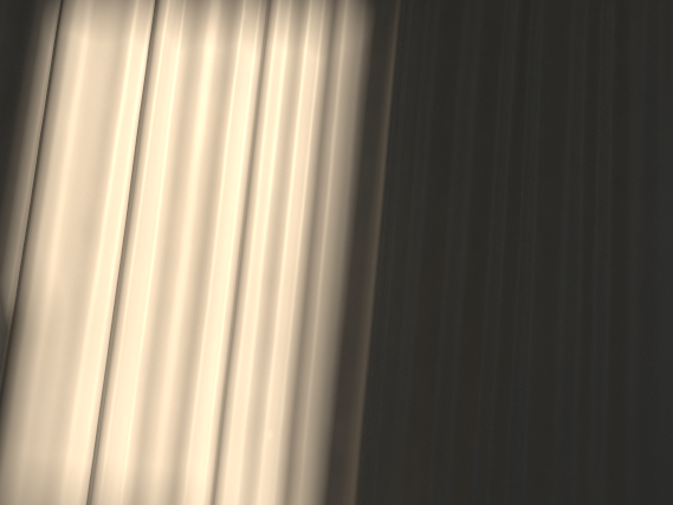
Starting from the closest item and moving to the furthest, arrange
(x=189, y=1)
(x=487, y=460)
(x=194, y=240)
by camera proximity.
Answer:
(x=487, y=460) < (x=194, y=240) < (x=189, y=1)

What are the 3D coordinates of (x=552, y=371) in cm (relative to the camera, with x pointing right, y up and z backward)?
(111, -62, -544)

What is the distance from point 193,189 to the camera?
585cm

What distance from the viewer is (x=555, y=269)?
558 cm

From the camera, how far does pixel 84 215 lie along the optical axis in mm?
5844

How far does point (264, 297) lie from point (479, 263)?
1164 millimetres

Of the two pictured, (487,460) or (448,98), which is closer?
(487,460)

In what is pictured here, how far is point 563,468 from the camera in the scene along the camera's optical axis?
5.32m

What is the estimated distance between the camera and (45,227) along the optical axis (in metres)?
5.79

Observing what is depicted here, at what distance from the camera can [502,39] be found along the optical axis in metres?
5.95

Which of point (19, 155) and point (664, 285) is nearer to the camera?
point (664, 285)

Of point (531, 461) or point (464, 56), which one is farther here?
point (464, 56)

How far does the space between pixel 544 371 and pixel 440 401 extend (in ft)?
1.83

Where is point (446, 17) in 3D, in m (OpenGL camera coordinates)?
(0.61, 1.31, -6.05)

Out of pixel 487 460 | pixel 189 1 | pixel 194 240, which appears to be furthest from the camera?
pixel 189 1

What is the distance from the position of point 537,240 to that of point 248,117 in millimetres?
1755

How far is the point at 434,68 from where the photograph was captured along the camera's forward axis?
5.99 meters

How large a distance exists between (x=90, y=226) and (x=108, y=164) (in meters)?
0.37

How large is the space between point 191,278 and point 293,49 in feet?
4.75

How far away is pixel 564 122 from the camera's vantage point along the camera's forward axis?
5.81 m

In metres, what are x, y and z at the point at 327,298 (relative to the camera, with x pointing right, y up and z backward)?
(-0.05, -0.25, -5.62)

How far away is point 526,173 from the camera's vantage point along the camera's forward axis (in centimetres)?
572

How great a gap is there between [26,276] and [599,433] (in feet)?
10.5
